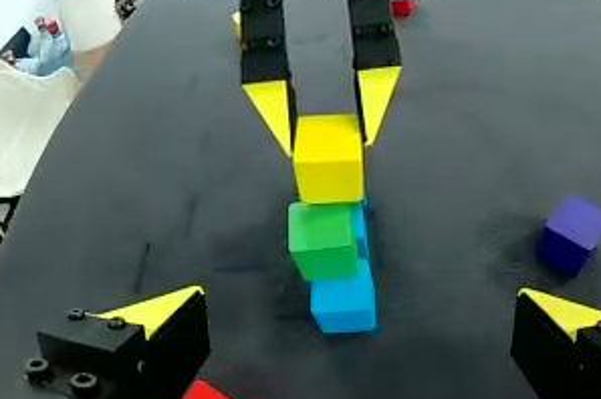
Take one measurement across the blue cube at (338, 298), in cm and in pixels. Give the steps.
True span ≈ 3.3 cm
Opposite edges: (310, 301), (375, 295)
Span in pixels = √((375 - 310)² + (301 - 295)²) = 65 px
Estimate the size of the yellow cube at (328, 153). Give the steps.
True span ≈ 4.2 cm
Opposite edges: (328, 115), (328, 202)
Span in pixels = 202 - 115 = 87 px
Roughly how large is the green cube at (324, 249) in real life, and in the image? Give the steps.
True span ≈ 3.7 cm
Opposite edges: (324, 206), (324, 279)
Span in pixels = 279 - 206 = 73 px
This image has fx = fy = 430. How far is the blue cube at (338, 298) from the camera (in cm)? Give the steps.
Depth = focal length × true span / span in pixels = 430 × 3.3 / 65 = 21.8 cm
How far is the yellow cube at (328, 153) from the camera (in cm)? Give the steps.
Depth = focal length × true span / span in pixels = 430 × 4.2 / 87 = 20.8 cm
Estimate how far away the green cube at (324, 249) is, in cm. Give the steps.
Depth = focal length × true span / span in pixels = 430 × 3.7 / 73 = 21.8 cm
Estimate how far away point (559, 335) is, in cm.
7.8
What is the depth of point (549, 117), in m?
0.32
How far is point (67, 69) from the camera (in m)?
1.17
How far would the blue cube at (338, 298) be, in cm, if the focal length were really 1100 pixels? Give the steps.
Depth = focal length × true span / span in pixels = 1100 × 3.3 / 65 = 55.8 cm
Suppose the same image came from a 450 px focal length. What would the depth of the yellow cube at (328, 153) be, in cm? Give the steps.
Depth = focal length × true span / span in pixels = 450 × 4.2 / 87 = 21.7 cm
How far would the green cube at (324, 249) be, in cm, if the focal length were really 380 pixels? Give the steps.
Depth = focal length × true span / span in pixels = 380 × 3.7 / 73 = 19.3 cm
